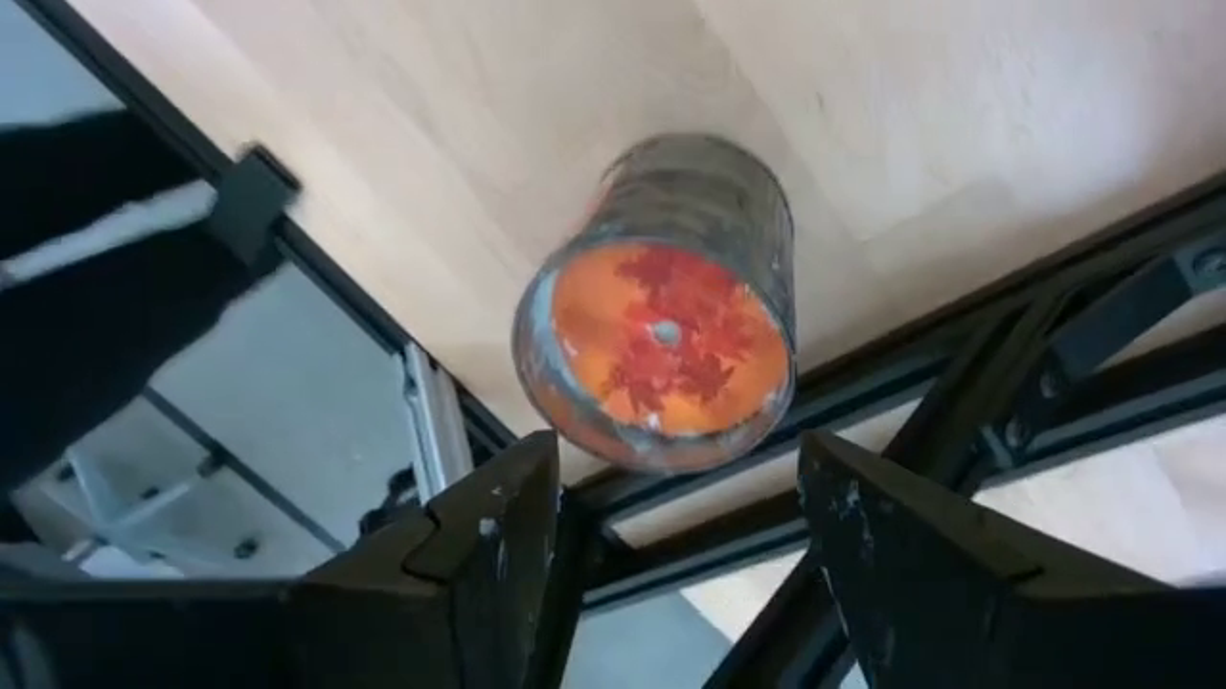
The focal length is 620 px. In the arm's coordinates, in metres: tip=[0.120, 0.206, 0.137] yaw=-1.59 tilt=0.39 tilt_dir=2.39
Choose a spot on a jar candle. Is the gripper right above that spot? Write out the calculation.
Jar candle: at (659, 305)
Going straight down, the gripper lands at: (718, 296)
Gap right in the picture ≈ -0.015 m
Gap up in the picture ≈ -0.005 m
Picture right, in the arm's axes = (cos(yaw), sin(yaw)) = (cos(-1.59), sin(-1.59)) = (-0.019, -1.000)
Picture up, in the arm's axes = (-sin(yaw), cos(yaw)) = (1.000, -0.019)
Move = gap right * picture right + gap up * picture up = -0.015 * (-0.019, -1.000) + (-0.005) * (1.000, -0.019) = (-0.005, 0.015) m
Goal = tip + move = (0.120, 0.206) + (-0.005, 0.015) = (0.115, 0.221) m
Length of the move = sqrt((-0.005)^2 + 0.015^2) = 0.016 m
Lined up (within 0.02 m)? 0.016 < 0.02, so yes
